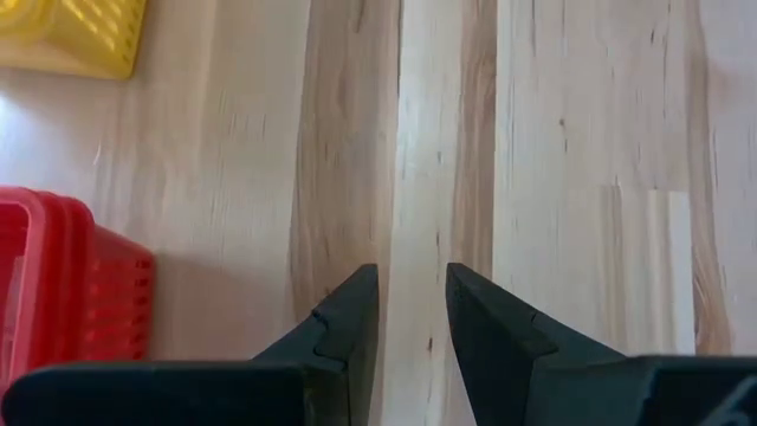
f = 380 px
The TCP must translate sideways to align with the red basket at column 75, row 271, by 9.5 cm to the left.
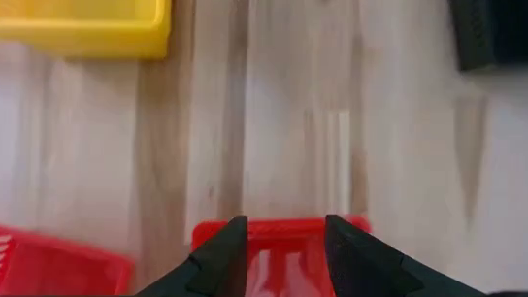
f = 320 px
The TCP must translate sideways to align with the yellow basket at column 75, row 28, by 12.3 cm to the left.
